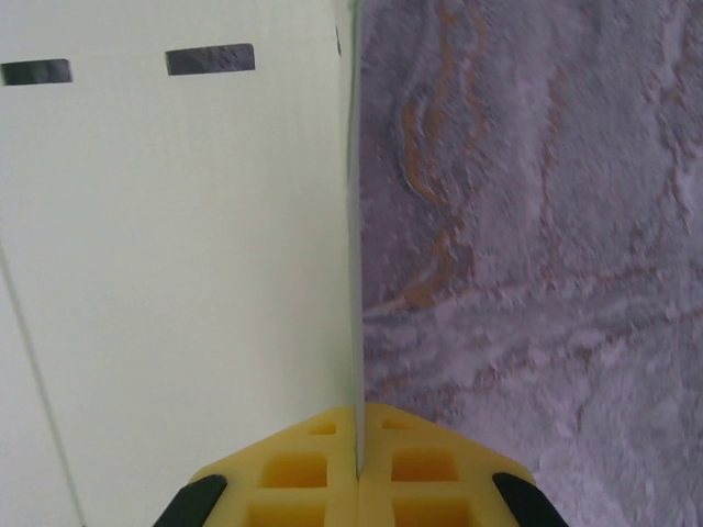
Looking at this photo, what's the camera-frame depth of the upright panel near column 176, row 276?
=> 5.0 inches
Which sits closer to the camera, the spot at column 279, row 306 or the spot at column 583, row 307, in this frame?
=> the spot at column 279, row 306
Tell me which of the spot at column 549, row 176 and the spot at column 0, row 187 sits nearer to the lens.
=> the spot at column 0, row 187
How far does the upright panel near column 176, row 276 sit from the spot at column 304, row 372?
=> 2.0 inches
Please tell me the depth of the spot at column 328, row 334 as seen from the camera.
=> 5.5 inches
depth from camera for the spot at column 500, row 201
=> 5.9 inches
